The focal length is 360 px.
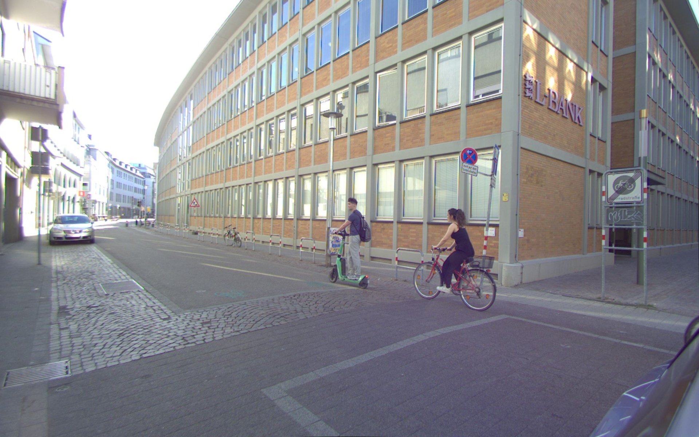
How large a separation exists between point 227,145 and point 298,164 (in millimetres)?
10424

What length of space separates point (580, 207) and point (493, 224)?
4.85 meters

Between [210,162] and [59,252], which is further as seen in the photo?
[210,162]

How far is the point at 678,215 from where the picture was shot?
71.6 feet

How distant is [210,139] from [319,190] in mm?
16168

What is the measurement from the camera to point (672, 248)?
782 inches

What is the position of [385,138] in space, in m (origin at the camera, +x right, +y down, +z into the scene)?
(1.41, -2.53, 12.61)

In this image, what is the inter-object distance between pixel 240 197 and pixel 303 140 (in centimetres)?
802

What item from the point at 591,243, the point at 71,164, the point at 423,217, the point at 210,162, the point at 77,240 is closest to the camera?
the point at 423,217

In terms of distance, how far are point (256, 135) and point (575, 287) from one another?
17486 millimetres

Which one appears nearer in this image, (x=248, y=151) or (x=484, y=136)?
(x=484, y=136)

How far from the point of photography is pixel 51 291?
7.05 m

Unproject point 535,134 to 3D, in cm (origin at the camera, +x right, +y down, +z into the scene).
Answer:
(524, -210, 993)

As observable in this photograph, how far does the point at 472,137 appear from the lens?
9965mm

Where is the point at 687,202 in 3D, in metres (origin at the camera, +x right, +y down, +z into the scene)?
(22.85, -0.77, 24.08)

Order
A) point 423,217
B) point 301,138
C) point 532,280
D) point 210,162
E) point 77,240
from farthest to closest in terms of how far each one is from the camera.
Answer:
point 210,162, point 77,240, point 301,138, point 423,217, point 532,280

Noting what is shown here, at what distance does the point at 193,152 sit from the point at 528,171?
2979cm

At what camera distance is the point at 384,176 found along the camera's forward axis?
1275cm

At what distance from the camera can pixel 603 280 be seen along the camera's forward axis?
9.52 metres

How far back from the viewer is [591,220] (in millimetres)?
13098

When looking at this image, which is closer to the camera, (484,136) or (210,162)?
(484,136)

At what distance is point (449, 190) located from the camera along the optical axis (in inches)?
421

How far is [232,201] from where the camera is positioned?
24.1 m
